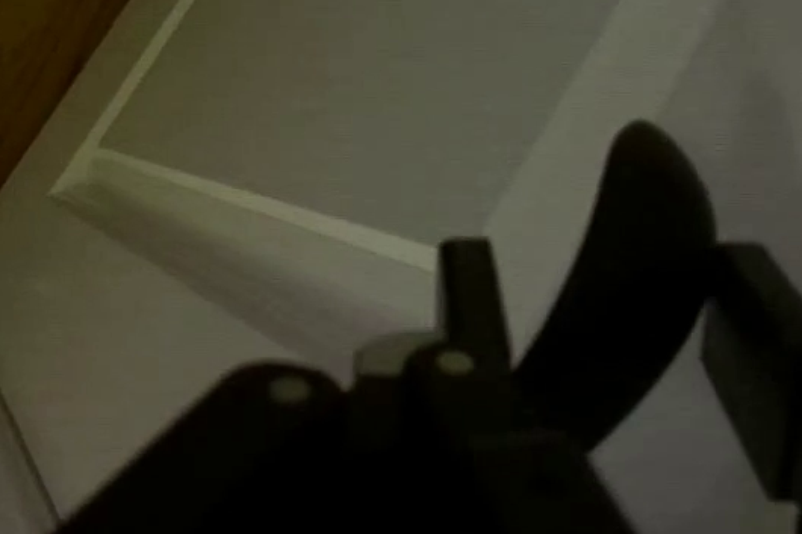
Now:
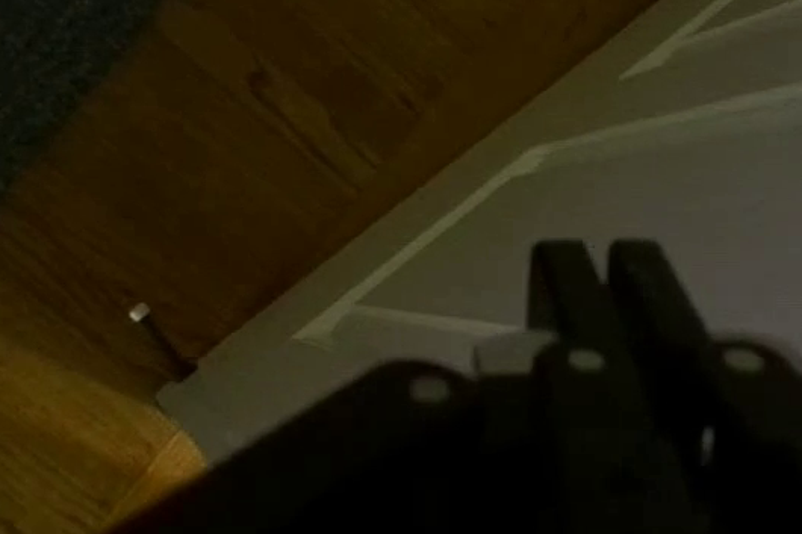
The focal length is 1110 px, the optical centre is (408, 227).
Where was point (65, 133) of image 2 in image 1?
out of view
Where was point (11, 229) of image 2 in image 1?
out of view
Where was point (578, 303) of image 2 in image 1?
on the gripper
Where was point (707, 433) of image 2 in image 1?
on the gripper
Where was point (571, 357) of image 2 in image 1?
on the gripper
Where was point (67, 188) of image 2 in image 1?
out of view
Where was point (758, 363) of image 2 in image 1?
on the gripper
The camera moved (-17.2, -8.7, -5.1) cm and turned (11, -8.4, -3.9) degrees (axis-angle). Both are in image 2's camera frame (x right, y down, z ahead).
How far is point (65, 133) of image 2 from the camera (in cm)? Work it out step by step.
In image 1: out of view, so can't triangulate
Estimated depth ~ 102.4 cm
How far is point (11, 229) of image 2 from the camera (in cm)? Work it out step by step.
In image 1: out of view, so can't triangulate
Estimated depth ~ 100.5 cm
